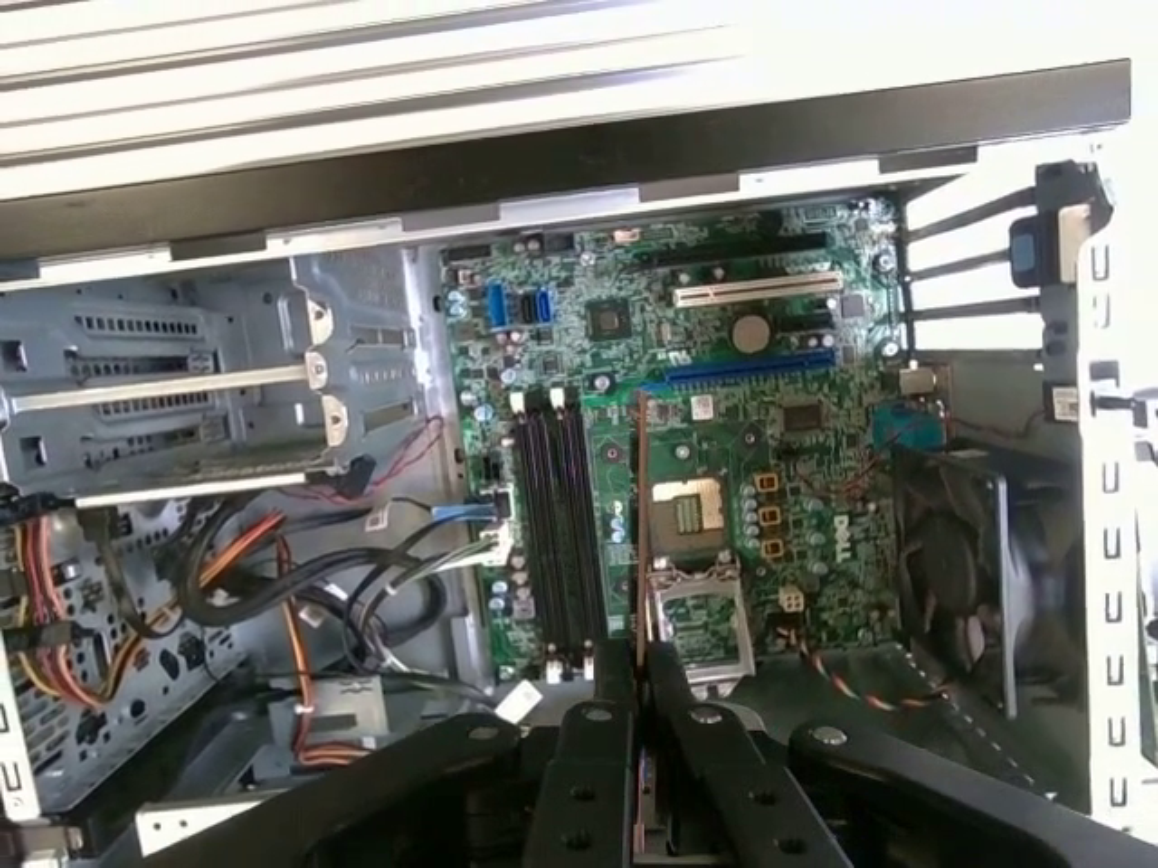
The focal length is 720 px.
In this image, is the motherboard @ column 726, row 348 narrower than 400 millimeters?
Yes.
How far does the camera sit from the motherboard @ column 726, row 348?
381 millimeters.
